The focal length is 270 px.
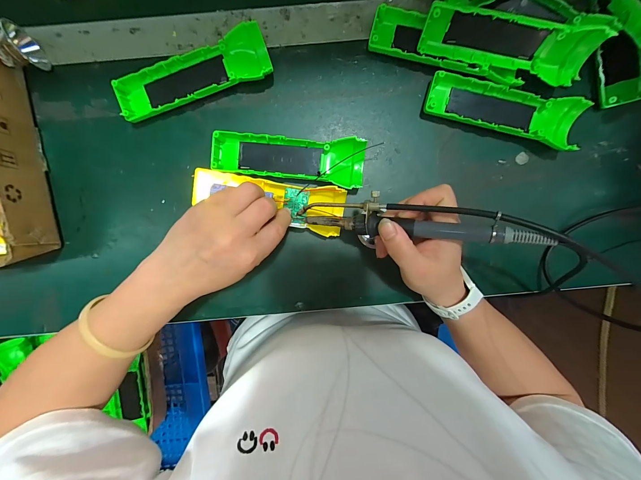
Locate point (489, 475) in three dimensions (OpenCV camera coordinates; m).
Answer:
(0.106, 0.149, 0.171)

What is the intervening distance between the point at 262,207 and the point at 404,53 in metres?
0.22

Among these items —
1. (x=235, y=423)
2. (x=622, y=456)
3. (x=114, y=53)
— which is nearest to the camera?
(x=235, y=423)

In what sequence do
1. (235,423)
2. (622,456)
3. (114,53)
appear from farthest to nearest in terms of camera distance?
(114,53) → (622,456) → (235,423)

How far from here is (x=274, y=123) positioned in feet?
1.00

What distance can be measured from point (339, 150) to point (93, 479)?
0.33 m

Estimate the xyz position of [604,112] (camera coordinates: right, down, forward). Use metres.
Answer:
(0.318, -0.143, 0.304)

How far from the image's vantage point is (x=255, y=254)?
220 millimetres

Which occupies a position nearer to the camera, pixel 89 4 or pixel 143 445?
pixel 143 445

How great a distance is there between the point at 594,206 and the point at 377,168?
261 mm

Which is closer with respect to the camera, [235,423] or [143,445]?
[235,423]

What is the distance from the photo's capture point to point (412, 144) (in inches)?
12.07

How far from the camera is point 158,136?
1.004ft

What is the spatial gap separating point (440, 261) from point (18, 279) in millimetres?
463

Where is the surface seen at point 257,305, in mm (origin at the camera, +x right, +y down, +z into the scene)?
(-75, 77, 322)

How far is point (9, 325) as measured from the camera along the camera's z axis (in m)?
0.32

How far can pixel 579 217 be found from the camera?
1.052 ft

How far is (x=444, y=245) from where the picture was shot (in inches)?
9.27

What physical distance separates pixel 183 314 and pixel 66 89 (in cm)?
28.0

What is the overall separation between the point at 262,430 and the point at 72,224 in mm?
315

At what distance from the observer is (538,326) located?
66.1 centimetres

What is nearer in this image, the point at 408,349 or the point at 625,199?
the point at 408,349

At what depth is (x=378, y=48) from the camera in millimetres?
286
